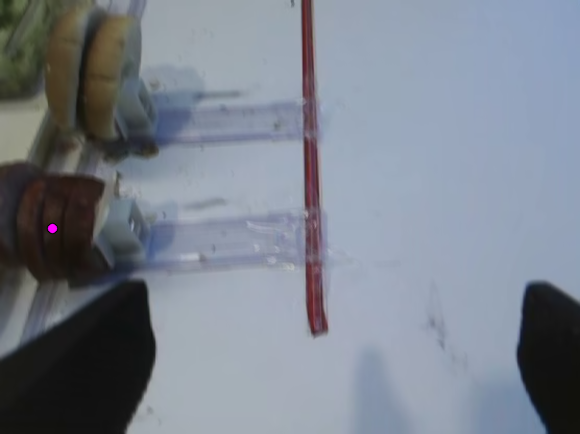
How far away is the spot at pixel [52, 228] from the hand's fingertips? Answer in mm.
227 millimeters
